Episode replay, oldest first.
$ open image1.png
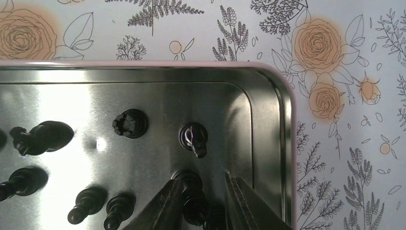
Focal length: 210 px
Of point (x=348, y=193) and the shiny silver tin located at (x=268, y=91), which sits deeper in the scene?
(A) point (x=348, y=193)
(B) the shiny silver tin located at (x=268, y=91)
A
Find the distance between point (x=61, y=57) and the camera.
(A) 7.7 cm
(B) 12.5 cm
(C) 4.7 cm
B
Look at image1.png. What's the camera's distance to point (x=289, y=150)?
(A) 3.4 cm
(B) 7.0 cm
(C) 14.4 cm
C
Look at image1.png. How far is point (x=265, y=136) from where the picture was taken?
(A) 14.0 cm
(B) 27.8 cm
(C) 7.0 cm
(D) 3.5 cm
A
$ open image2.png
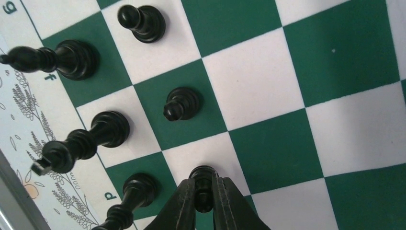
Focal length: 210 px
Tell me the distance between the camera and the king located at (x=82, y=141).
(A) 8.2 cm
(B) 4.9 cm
A
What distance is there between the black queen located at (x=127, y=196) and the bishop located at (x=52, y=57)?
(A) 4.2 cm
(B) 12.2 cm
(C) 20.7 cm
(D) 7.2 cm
D
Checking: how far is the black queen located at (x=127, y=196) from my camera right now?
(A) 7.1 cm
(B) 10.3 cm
B
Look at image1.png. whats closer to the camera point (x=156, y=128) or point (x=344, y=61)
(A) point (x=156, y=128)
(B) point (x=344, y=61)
A
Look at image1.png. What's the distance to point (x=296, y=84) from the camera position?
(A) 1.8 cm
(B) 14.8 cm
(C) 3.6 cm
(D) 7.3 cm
B
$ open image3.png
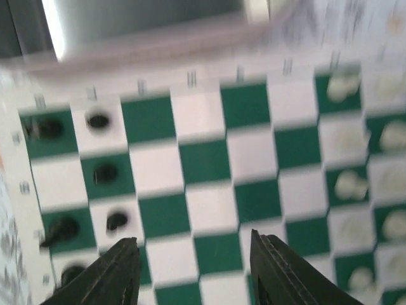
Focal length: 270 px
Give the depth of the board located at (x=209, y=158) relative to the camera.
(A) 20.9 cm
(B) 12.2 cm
A
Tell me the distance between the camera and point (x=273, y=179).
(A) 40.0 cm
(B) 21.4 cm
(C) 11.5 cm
B
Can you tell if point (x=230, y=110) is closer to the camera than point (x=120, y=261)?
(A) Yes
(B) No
B
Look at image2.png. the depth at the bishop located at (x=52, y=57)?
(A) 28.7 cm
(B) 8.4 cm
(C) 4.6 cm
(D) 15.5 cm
B
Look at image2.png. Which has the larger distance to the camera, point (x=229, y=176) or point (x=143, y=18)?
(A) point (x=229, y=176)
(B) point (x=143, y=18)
A
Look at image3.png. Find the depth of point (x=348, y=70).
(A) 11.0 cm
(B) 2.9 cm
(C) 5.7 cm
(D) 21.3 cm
D
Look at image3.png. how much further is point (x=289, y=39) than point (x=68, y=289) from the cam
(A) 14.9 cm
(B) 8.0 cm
A
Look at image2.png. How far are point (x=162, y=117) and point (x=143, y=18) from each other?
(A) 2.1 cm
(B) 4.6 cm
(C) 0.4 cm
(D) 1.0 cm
B
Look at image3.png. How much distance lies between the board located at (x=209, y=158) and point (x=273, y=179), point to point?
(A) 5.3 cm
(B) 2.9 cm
A
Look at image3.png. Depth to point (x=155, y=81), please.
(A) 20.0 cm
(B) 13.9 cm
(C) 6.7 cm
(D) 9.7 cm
A
